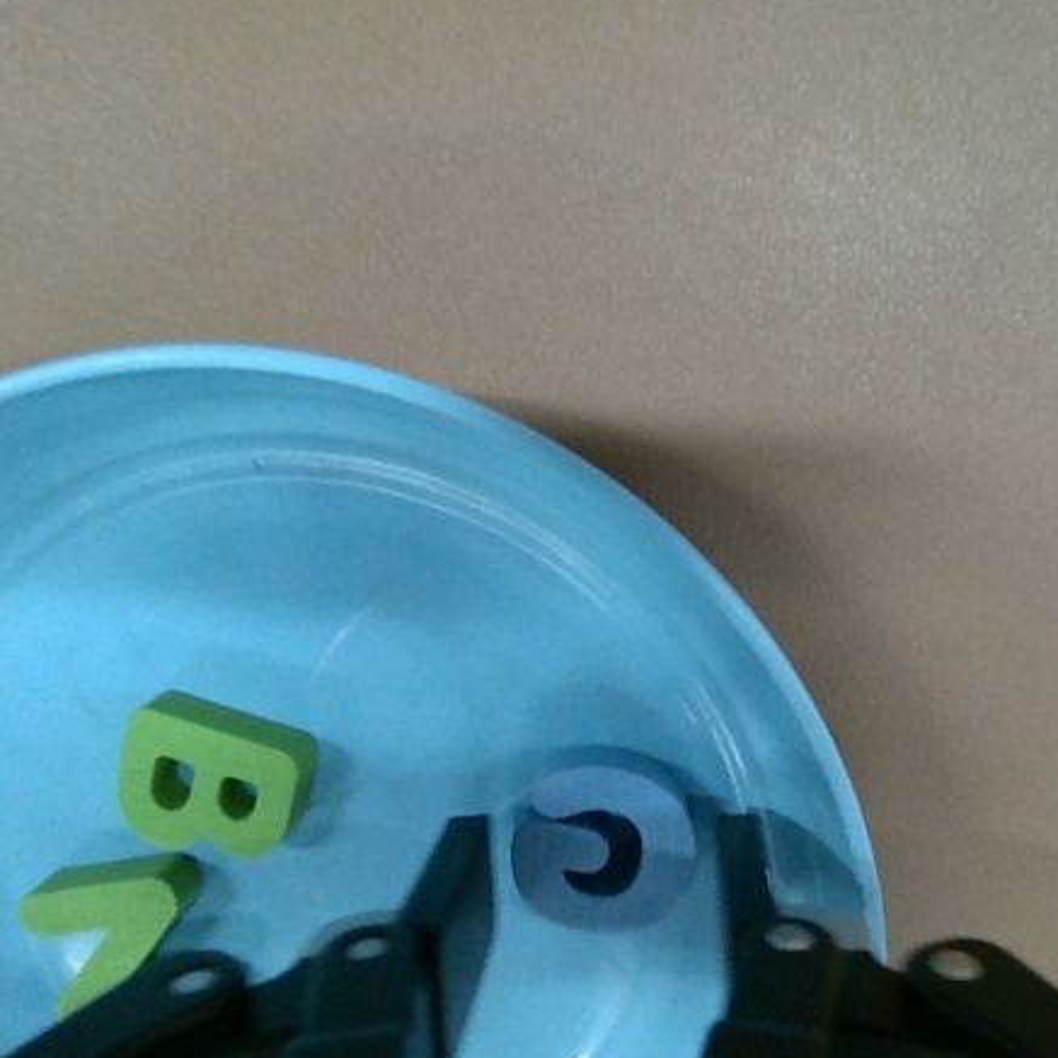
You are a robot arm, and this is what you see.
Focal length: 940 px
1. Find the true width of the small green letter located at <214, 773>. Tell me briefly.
Around 3.1 centimeters, I'd say.
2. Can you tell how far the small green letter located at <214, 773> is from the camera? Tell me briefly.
Close to 15.8 centimeters.
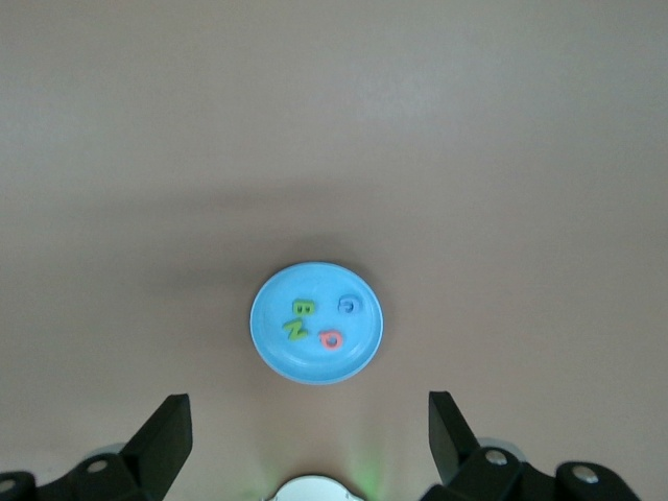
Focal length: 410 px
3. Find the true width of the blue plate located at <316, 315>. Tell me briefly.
Around 19.7 centimeters, I'd say.
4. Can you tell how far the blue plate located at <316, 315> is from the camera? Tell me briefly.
Close to 61.6 centimeters.
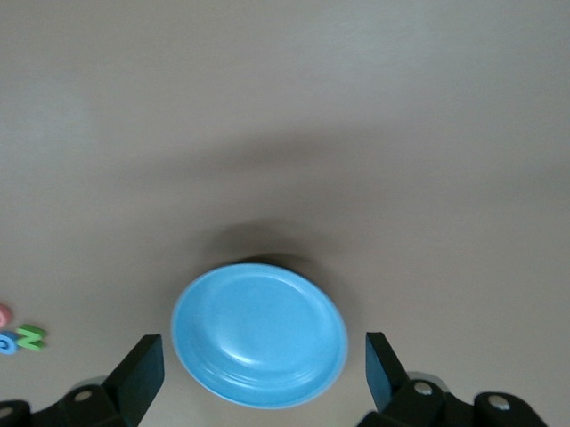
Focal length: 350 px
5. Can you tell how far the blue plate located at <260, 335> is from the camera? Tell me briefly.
Close to 40.4 centimeters.
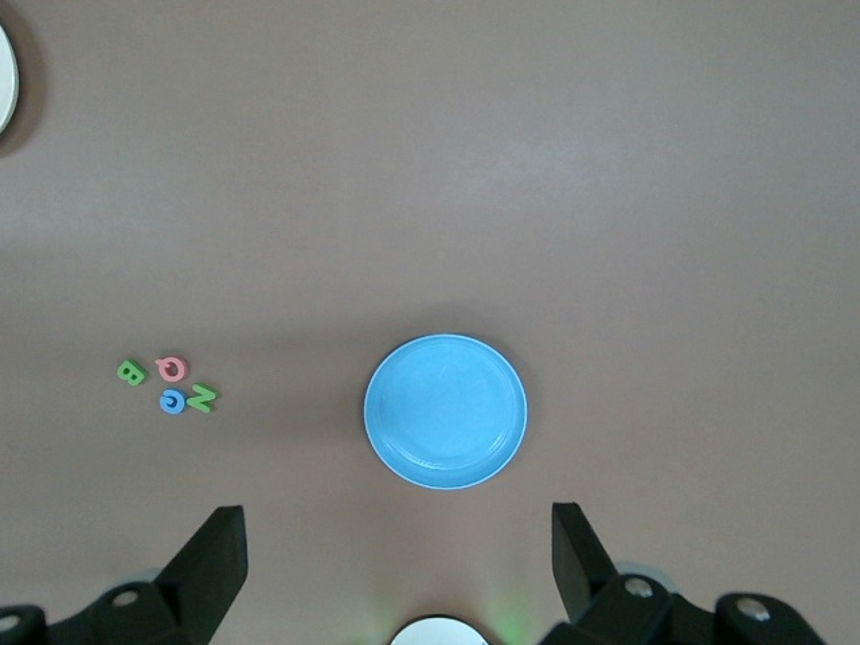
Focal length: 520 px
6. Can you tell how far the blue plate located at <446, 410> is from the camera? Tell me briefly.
Close to 64.8 centimeters.
